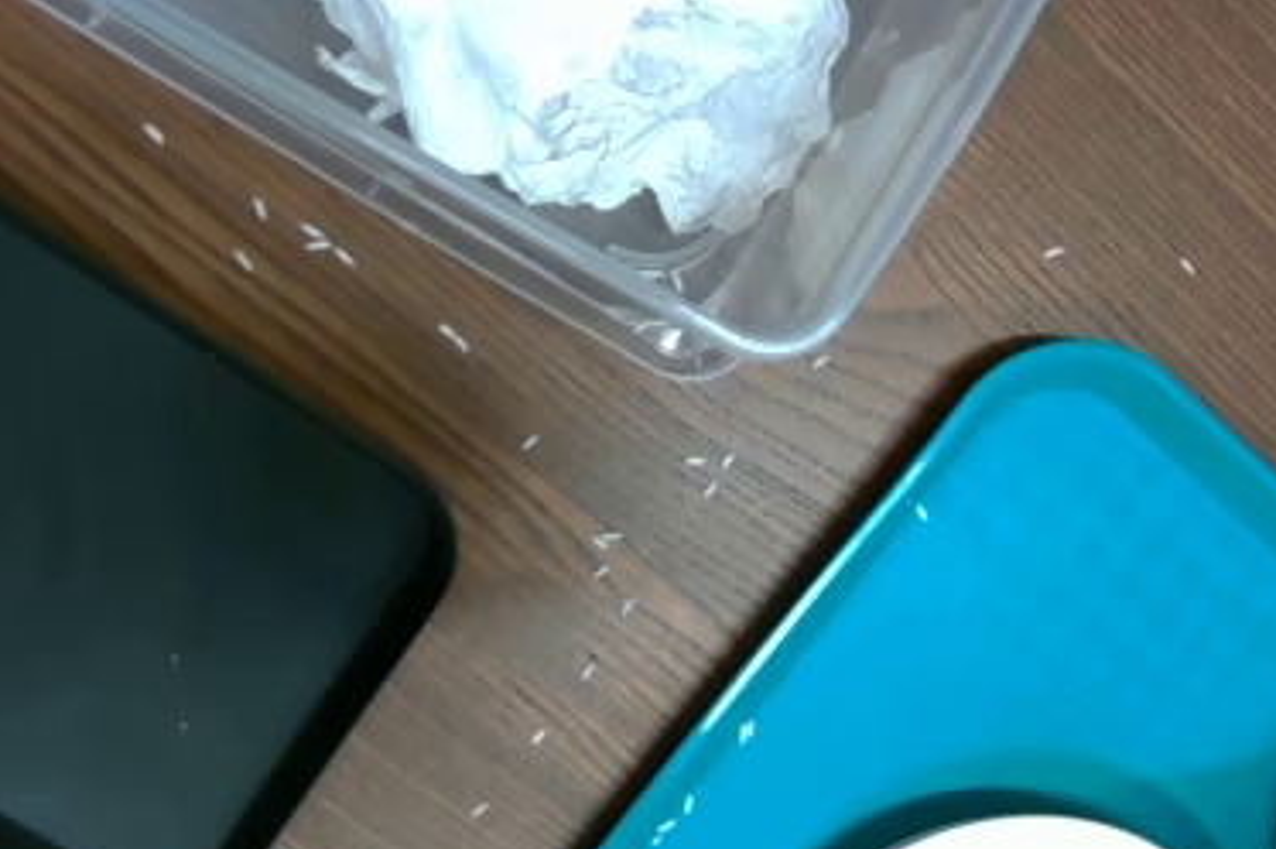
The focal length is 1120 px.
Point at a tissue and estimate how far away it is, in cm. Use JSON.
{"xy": [596, 49], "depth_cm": 29.6}
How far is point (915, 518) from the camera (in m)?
0.35
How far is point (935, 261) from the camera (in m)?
0.35
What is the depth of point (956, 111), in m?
0.24
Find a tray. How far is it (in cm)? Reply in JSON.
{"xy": [1099, 635], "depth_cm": 36.8}
